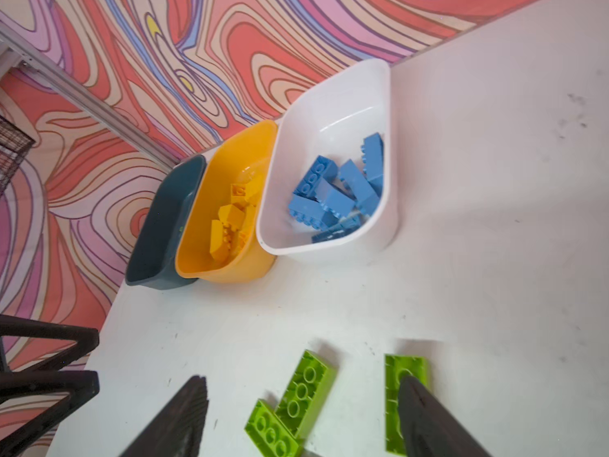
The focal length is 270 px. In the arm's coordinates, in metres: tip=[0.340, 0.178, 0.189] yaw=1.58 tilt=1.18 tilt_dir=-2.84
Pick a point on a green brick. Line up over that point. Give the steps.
Green brick: at (280, 448)
Spot straight below the gripper: (425, 417)
Offset right in the image ≈ -0.135 m
Offset up in the image ≈ -0.018 m
Image right, in the arm's axes = (cos(yaw), sin(yaw)) = (cos(1.58), sin(1.58)) = (-0.009, 1.000)
Image up, in the arm's axes = (-sin(yaw), cos(yaw)) = (-1.000, -0.009)
Move = offset right * image right + offset up * image up = -0.135 * (-0.009, 1.000) + (-0.018) * (-1.000, -0.009) = (0.019, -0.135) m
Goal = tip + move = (0.340, 0.178) + (0.019, -0.135) = (0.359, 0.043) m
Distance to move = sqrt(0.019^2 + (-0.135)^2) = 0.136 m
Lined up before the move (within 0.02 m)? 0.136 >= 0.02, so no
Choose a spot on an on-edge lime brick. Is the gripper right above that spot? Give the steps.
On-edge lime brick: at (307, 391)
Spot straight below the gripper: (425, 417)
Offset right in the image ≈ -0.095 m
Offset up in the image ≈ 0.023 m
Image right, in the arm's axes = (cos(yaw), sin(yaw)) = (cos(1.58), sin(1.58)) = (-0.009, 1.000)
Image up, in the arm's axes = (-sin(yaw), cos(yaw)) = (-1.000, -0.009)
Move = offset right * image right + offset up * image up = -0.095 * (-0.009, 1.000) + 0.023 * (-1.000, -0.009) = (-0.022, -0.095) m
Goal = tip + move = (0.340, 0.178) + (-0.022, -0.095) = (0.318, 0.083) m
Distance to move = sqrt((-0.022)^2 + (-0.095)^2) = 0.098 m
Lined up (within 0.02 m)? 0.098 >= 0.02, so no
